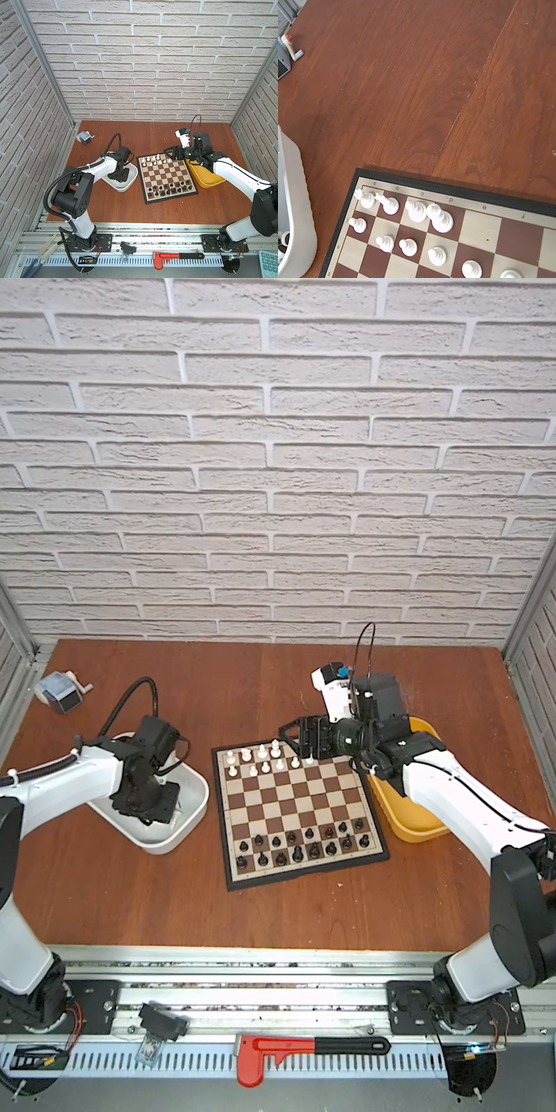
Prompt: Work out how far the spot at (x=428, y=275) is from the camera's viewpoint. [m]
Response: Roughly 0.246 m from the viewpoint.

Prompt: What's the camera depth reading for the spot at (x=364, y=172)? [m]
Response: The camera is 0.328 m from the spot at (x=364, y=172).

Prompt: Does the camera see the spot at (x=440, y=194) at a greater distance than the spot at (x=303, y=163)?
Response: no

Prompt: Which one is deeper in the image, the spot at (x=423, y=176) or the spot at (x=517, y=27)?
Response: Looks like the spot at (x=517, y=27).

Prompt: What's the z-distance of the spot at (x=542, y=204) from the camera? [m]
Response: The camera is 0.255 m from the spot at (x=542, y=204).

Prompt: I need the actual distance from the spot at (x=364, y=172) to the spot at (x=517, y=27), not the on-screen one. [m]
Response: Straight line: 0.261 m.

